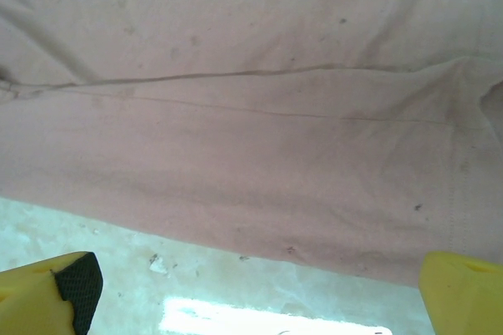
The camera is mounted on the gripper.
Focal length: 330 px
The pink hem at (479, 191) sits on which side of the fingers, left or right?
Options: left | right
right
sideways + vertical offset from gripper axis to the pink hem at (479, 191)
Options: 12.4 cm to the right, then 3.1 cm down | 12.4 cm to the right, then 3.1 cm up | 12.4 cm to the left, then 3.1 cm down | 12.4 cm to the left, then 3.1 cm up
12.4 cm to the right, then 3.1 cm down
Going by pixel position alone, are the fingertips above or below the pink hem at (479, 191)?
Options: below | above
below
